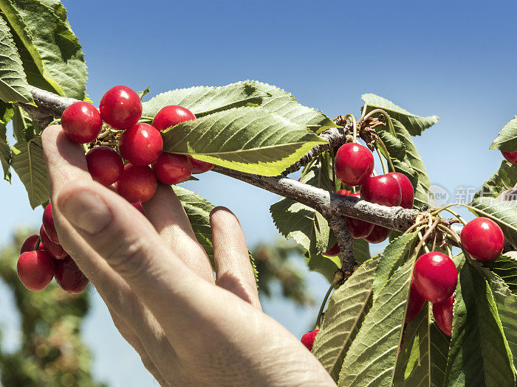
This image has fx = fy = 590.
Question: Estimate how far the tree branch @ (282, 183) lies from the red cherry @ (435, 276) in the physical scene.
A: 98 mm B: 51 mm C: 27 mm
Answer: A: 98 mm

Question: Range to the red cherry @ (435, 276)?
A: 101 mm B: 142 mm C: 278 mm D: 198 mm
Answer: C: 278 mm

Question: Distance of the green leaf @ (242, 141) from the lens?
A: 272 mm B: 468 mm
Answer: A: 272 mm

